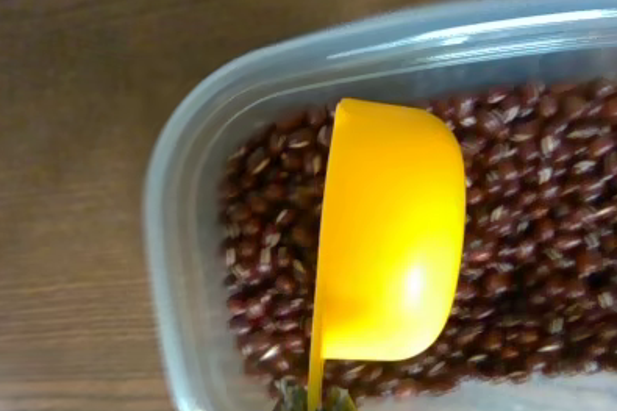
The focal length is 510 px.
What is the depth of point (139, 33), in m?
0.195
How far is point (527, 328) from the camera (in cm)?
16.3
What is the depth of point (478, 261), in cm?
15.9
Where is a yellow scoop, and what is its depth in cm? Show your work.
Pixel: (394, 196)
Endpoints: (319, 254), (458, 268)
Span in the image = √((458 − 319)² + (268 − 254)²) = 140 px
Physical span ≈ 3.1 cm
Distance = focal length × physical span / span in the image = 510 × 3.1 / 140 = 11.3 cm
